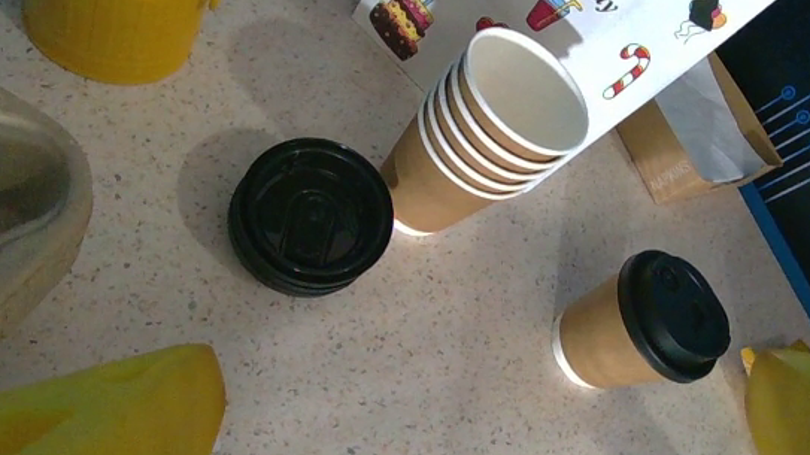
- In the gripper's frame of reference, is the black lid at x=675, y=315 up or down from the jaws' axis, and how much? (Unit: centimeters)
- 17.9 centimeters down
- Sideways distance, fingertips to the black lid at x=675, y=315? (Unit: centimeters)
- 12.2 centimeters right
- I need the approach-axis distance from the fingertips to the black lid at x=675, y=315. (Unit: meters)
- 0.220 meters
